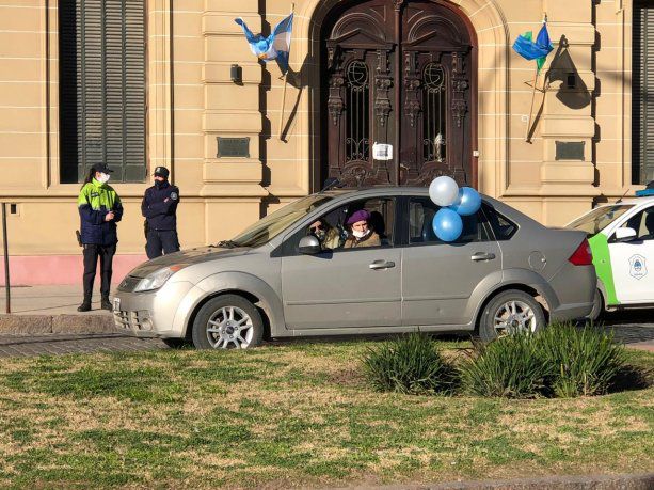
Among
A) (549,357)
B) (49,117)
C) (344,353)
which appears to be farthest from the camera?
(49,117)

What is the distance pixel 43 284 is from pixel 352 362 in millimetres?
10468

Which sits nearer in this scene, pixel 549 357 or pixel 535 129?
pixel 549 357

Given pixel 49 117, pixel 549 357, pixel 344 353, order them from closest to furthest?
pixel 549 357
pixel 344 353
pixel 49 117

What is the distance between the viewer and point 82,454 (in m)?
7.43

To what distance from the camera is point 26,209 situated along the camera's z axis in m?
20.3

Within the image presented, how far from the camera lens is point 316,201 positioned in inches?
531

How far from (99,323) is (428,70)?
868cm

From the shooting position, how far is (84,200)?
16906mm

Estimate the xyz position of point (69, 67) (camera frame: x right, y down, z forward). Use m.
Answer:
(-3.82, -2.63, 20.91)

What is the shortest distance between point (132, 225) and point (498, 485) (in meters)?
14.3

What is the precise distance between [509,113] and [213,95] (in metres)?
4.67

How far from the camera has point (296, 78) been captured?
2123 centimetres

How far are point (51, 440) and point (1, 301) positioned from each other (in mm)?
10221

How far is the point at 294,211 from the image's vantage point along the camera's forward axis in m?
13.5

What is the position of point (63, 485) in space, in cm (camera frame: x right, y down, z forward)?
(-128, 116, 682)

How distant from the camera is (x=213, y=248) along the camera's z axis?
13.3 metres

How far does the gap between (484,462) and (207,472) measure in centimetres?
145

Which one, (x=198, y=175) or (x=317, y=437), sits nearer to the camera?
(x=317, y=437)

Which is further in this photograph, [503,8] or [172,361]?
[503,8]

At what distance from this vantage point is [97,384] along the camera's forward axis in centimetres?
952

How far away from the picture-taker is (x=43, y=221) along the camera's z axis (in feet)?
66.6

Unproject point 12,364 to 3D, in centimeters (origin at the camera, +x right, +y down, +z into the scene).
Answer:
(-238, 90, 1063)
